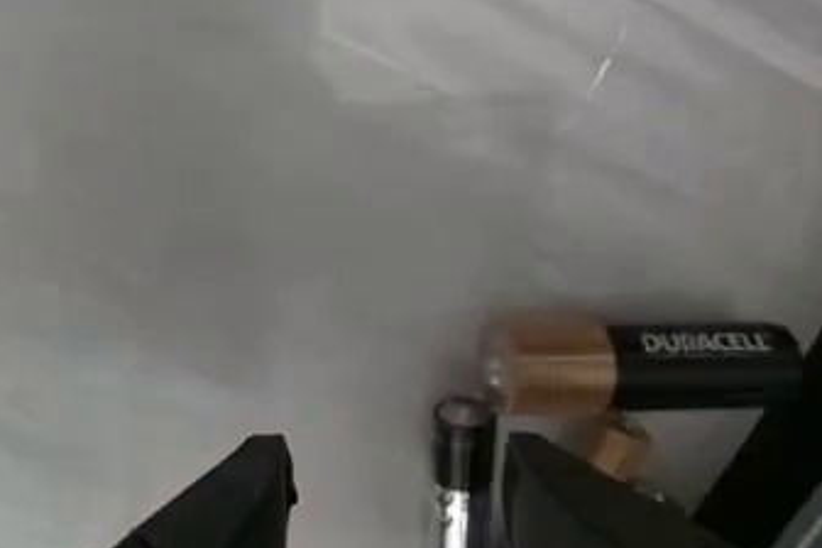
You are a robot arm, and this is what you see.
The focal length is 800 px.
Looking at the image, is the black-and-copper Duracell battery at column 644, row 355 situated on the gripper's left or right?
Right.
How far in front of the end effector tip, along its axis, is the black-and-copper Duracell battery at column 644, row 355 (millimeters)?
22 millimetres.
